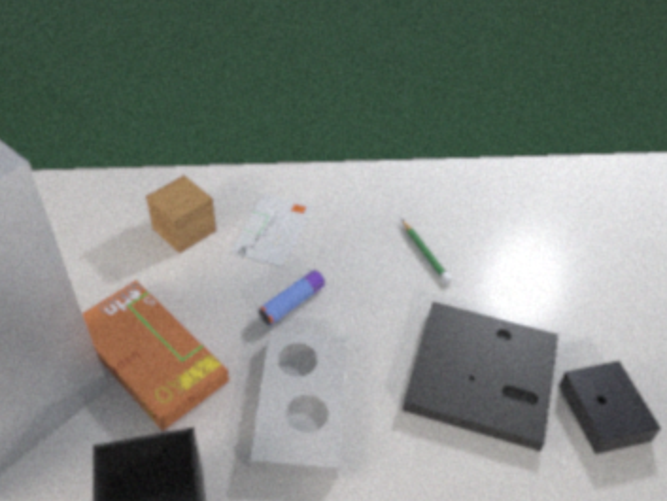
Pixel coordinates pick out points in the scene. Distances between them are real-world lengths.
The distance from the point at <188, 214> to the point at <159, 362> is 15 cm.
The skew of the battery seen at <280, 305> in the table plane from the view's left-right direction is 44 deg.
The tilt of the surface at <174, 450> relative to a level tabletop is 90 deg.
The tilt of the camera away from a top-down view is 43 deg.
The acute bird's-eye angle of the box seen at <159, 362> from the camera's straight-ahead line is 47 deg.
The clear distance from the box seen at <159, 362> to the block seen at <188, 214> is 6 cm.
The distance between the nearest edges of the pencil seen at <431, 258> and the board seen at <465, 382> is 3 cm.
